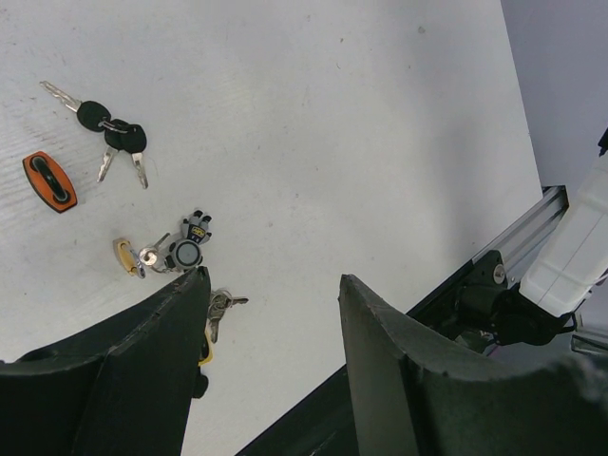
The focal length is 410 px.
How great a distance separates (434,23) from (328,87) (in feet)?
0.654

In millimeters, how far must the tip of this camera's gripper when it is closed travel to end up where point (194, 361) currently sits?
39

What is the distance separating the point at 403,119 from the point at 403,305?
23.4 centimetres

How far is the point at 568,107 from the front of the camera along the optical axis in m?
0.655

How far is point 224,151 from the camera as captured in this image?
1.278 ft

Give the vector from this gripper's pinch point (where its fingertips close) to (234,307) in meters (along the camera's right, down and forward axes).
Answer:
(-0.058, 0.060, 0.254)

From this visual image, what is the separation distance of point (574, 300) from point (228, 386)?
1.200 feet

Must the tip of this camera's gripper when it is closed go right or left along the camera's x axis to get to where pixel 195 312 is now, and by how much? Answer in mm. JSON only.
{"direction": "left", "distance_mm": 23}

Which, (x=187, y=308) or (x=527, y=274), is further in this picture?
(x=527, y=274)

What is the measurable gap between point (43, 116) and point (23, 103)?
0.015 meters

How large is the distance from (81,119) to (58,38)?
0.208 ft

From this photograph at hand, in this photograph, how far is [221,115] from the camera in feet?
1.267

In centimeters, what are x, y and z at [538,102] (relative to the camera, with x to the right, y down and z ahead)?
(38.1, -20.5, 68.3)

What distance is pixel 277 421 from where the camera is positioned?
1.432 feet

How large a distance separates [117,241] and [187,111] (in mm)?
131

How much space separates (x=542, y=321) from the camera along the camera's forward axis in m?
0.467

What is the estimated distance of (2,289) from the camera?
0.977 feet

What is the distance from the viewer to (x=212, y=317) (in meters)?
0.388

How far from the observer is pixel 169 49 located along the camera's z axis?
357 mm

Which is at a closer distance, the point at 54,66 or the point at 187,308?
the point at 187,308

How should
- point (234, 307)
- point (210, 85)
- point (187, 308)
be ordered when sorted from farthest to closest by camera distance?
point (234, 307) → point (210, 85) → point (187, 308)

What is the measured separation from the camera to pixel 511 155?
0.641 m

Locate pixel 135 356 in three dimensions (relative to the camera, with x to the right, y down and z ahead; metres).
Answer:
(-0.034, 0.026, 0.080)

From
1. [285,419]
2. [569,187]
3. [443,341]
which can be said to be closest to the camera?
[443,341]

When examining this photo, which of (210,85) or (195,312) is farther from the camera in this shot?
(210,85)

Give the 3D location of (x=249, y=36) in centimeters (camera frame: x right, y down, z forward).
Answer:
(-5.3, -18.5, 39.7)

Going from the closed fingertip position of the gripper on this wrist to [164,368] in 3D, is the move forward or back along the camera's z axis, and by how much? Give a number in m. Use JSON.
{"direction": "back", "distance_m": 0.051}
